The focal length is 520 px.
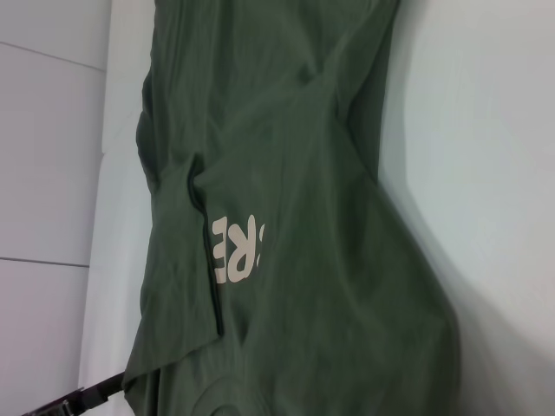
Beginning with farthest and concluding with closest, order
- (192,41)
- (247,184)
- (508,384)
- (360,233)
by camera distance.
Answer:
1. (192,41)
2. (247,184)
3. (360,233)
4. (508,384)

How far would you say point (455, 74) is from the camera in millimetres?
262

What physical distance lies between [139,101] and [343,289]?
600 mm

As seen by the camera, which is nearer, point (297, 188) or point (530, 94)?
point (530, 94)

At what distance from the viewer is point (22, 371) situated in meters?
0.888

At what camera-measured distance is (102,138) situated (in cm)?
100.1

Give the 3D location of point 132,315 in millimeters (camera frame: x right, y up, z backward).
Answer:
(-190, -132, -669)

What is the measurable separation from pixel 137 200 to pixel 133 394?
267mm

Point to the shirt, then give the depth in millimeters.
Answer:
(303,173), 337 millimeters

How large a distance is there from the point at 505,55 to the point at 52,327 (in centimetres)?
89.6

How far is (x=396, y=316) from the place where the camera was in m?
0.262

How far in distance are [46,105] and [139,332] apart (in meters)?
0.640

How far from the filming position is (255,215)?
39.8cm

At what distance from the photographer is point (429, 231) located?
265 mm

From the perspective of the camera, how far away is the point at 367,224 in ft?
0.945

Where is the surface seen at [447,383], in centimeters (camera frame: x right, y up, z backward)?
(7.6, -7.9, -24.3)

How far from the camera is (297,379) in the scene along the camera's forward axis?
0.312 m

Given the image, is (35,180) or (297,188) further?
(35,180)
